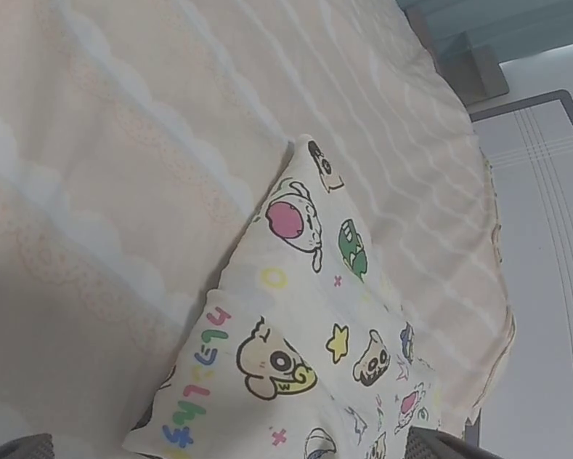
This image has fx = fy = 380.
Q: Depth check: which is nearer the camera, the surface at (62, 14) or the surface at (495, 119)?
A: surface at (62, 14)
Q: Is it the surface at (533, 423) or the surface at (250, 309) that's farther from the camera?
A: surface at (533, 423)
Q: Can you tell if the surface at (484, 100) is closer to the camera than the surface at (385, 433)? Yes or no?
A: no
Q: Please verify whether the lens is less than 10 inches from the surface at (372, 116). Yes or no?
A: no
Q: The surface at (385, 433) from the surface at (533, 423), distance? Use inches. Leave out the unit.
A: 27.0
